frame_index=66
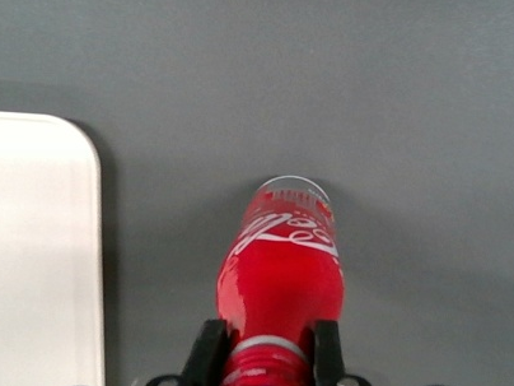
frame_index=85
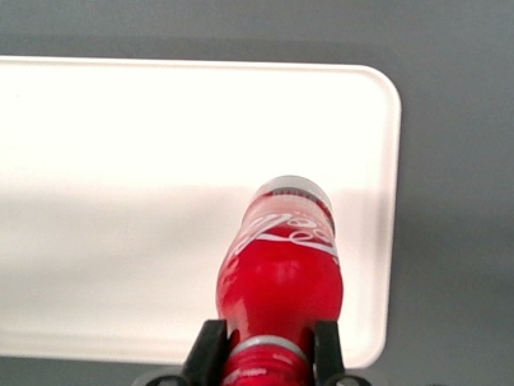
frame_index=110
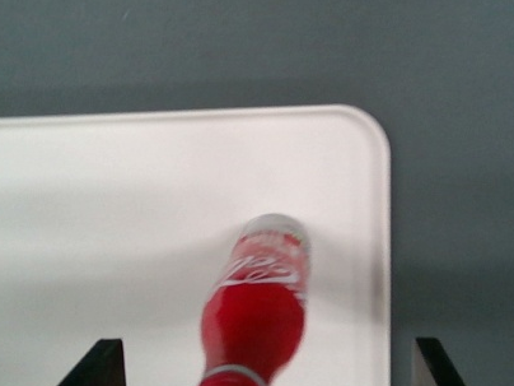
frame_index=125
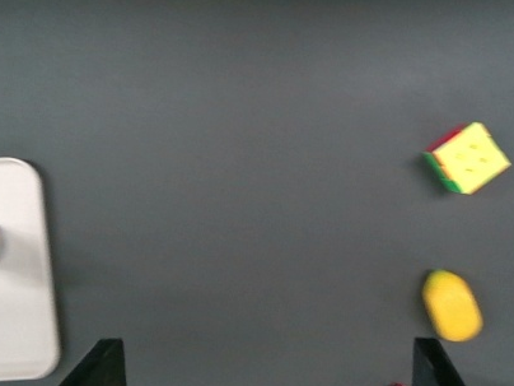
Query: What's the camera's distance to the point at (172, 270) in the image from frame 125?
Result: 0.588 m
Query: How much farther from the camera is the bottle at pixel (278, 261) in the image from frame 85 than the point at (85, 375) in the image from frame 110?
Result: 0.065 m
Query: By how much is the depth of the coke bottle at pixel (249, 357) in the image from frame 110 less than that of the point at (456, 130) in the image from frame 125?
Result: 0.366 m
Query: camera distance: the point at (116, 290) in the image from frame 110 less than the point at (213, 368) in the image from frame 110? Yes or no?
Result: No
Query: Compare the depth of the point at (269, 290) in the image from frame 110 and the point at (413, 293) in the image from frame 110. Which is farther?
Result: The point at (413, 293) in the image from frame 110
